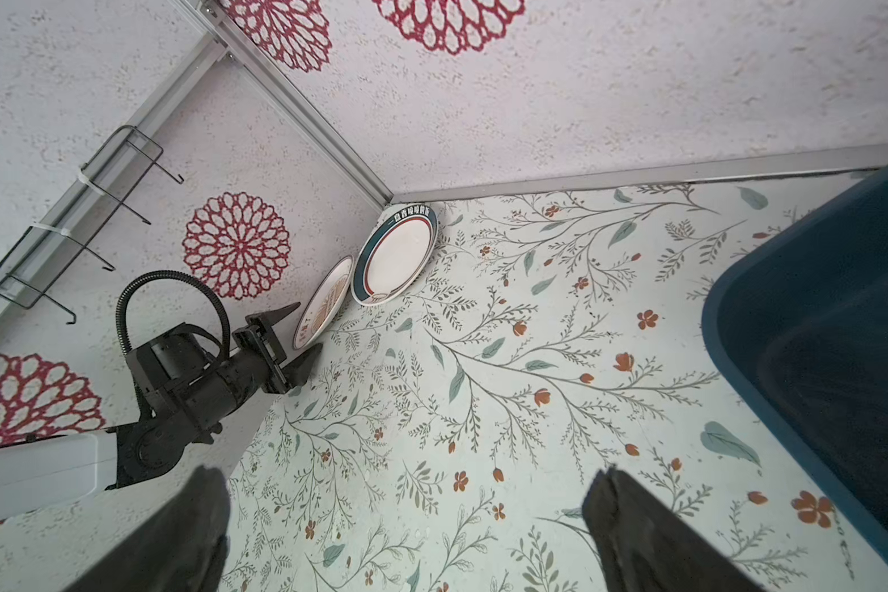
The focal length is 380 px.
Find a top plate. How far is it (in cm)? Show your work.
Pixel: (396, 252)
Edge pixels: (363, 304), (425, 205)
Size in pixels = √((425 − 363)² + (304 − 205)²) = 117 px
Real size ≈ 18.0 cm
Distance = focal length × real size / size in pixels = 380 × 18.0 / 117 = 58.5 cm
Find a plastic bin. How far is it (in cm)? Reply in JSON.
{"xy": [834, 318], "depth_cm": 23.7}
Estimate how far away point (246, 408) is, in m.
0.67
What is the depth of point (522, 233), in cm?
46.7
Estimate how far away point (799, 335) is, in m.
0.24
